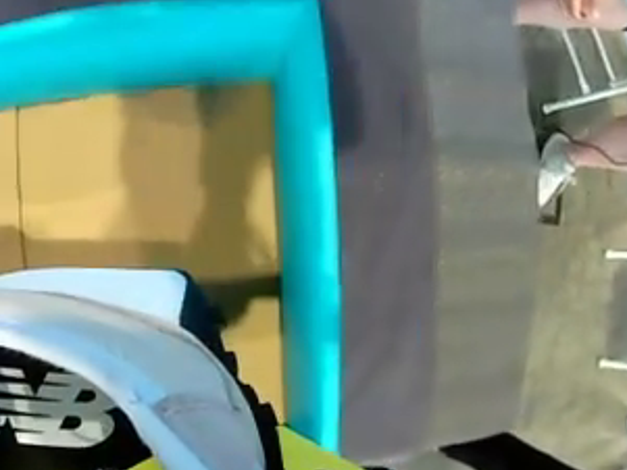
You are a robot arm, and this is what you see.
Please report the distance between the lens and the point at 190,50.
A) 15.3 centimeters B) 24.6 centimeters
B)
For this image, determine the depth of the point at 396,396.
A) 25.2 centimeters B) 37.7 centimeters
B)
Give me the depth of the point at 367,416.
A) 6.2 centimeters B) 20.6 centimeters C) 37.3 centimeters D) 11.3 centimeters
C)
